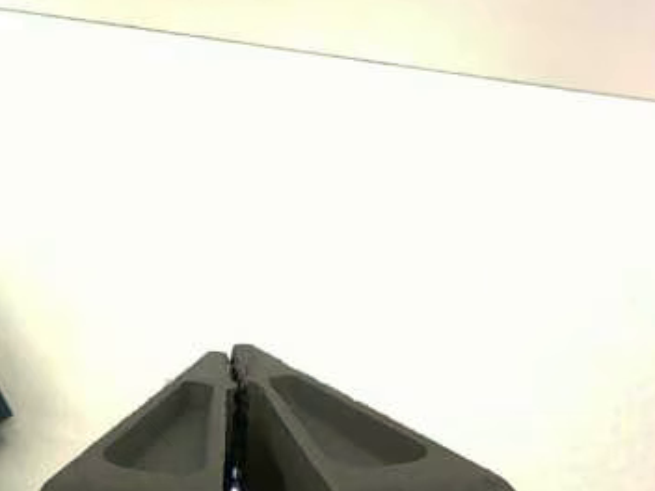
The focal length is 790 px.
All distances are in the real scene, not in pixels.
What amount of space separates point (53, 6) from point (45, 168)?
175 mm

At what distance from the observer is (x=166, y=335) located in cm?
47.6

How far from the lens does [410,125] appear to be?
1.950ft

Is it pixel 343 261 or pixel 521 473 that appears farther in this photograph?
pixel 343 261

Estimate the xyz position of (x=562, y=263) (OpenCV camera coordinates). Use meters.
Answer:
(0.144, 0.011, 0.532)

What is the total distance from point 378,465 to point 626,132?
559mm

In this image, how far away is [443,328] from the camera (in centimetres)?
49.6

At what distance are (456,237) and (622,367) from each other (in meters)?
0.122

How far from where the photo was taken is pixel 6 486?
1.358 ft

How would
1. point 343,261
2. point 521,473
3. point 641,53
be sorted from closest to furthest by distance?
point 521,473 < point 343,261 < point 641,53

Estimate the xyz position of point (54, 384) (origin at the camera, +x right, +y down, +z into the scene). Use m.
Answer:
(-0.162, 0.083, 0.451)

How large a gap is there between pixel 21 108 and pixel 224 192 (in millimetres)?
179

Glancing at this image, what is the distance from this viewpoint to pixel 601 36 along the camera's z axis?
0.586m

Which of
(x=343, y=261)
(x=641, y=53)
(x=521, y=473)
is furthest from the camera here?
(x=641, y=53)

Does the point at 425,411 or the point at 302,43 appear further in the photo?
the point at 302,43

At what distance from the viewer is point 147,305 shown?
0.487 meters

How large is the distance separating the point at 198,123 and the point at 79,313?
0.580 ft

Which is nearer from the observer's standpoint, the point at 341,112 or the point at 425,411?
the point at 425,411

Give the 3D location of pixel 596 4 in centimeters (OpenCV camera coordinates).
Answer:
(17.6, -16.2, 56.8)

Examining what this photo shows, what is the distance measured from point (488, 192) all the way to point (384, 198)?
70 mm

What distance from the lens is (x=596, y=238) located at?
546 mm

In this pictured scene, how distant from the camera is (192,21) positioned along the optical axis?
0.629 metres

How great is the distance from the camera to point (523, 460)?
0.454 metres
